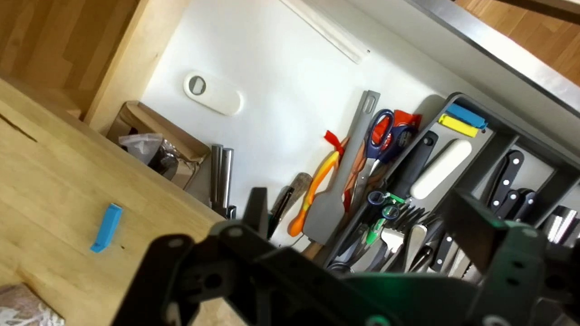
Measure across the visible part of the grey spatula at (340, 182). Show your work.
True size: about 22.5 cm
Edges: (313, 240), (372, 115)
Size in pixels = sqrt((372 - 313)^2 + (240 - 115)^2) = 138 px
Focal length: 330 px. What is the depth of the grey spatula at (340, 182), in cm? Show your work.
Distance from the camera = focal length * true size / size in pixels = 330 * 22.5 / 138 = 53.8 cm
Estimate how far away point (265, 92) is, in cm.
53.5
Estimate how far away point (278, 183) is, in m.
0.563
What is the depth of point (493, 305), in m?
0.074
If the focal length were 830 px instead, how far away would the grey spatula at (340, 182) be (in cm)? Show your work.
Distance from the camera = focal length * true size / size in pixels = 830 * 22.5 / 138 = 135.3 cm
